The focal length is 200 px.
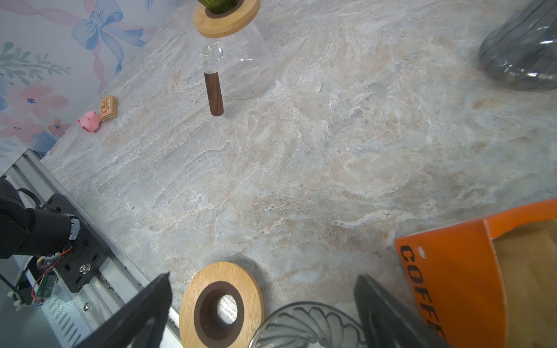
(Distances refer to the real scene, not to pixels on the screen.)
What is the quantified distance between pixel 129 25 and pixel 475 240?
806 mm

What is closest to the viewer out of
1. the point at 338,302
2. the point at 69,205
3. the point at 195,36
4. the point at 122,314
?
the point at 122,314

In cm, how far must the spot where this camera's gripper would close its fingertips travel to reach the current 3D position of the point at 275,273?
16.4

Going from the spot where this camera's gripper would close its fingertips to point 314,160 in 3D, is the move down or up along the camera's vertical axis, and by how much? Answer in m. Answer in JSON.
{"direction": "up", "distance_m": 0.069}

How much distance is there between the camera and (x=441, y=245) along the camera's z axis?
0.504ft

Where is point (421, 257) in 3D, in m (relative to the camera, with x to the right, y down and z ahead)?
(0.145, 0.072, 0.178)

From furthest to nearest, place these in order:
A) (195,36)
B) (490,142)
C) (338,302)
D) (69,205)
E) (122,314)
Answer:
(195,36) → (69,205) → (490,142) → (338,302) → (122,314)

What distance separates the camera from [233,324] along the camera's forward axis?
0.225 metres

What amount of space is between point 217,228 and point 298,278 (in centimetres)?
12.8

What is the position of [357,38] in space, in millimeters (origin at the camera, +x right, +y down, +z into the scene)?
(173, -232, 358)

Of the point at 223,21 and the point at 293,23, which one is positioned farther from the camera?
the point at 293,23

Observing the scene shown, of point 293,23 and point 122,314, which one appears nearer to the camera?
point 122,314

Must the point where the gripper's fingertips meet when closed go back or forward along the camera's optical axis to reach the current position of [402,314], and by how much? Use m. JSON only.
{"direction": "back", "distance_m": 0.029}

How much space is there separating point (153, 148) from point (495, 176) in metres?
0.507

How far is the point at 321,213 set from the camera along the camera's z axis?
257 millimetres

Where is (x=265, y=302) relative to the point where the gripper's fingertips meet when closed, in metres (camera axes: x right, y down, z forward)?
(0.004, 0.094, 0.139)

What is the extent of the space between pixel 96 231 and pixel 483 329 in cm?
47.7

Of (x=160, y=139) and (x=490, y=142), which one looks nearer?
(x=490, y=142)

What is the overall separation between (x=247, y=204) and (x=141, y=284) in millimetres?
184

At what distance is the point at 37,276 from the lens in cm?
31.8

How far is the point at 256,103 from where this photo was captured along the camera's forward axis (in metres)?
0.358

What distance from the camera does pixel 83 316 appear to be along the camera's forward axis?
0.280 metres

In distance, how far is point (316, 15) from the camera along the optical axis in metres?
0.410

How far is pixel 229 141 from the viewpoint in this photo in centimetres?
33.9

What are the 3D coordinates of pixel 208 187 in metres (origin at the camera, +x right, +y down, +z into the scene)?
(-0.088, 0.022, 0.313)

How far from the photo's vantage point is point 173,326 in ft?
0.269

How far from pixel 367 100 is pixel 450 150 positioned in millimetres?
123
